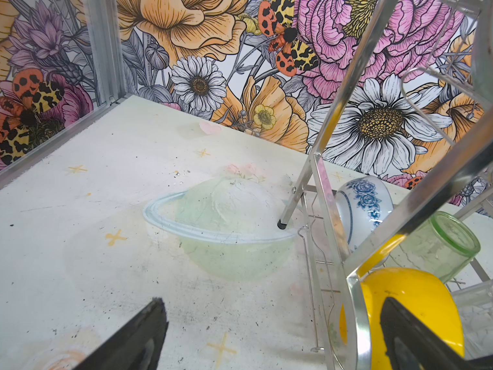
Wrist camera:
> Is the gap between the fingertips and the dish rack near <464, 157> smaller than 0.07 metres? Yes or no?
No
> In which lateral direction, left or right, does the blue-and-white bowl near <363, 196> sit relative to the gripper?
That's right.
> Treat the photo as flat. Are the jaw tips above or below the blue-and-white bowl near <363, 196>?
In the photo, the jaw tips are below the blue-and-white bowl near <363, 196>.
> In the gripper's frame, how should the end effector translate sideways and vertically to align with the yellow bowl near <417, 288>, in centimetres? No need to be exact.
Move the gripper 12 centimetres right and 6 centimetres down.
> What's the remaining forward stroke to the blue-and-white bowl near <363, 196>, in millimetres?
172 millimetres along the approach axis.
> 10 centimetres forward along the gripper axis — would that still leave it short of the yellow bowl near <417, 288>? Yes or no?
No
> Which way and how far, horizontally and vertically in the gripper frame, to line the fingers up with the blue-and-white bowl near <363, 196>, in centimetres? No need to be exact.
You'd move 11 centimetres right and 4 centimetres down.
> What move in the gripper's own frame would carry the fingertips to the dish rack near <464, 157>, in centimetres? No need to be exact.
The hand-frame displacement from the fingertips to the dish rack near <464, 157> is 9 centimetres right, 5 centimetres up and 3 centimetres forward.
